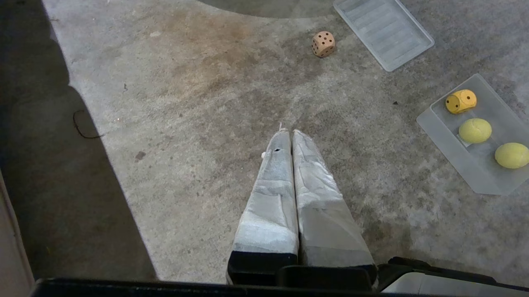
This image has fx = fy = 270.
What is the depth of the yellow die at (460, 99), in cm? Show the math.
Actual size ≈ 5.5 cm
Opposite edges: (457, 91), (464, 111)
Size in the image = √((464 − 457)² + (111 − 91)²) = 21 px
Distance from the camera = focal length × actual size ÷ size in the image = 270 × 5.5 ÷ 21 = 70.7 cm
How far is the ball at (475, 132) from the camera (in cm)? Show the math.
Actual size ≈ 6.3 cm
Opposite edges: (475, 118), (475, 143)
Size in the image = 143 − 118 = 25 px
Distance from the camera = focal length × actual size ÷ size in the image = 270 × 6.3 ÷ 25 = 68.0 cm
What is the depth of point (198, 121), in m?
0.685
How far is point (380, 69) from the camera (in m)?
0.760
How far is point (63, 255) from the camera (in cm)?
58.9
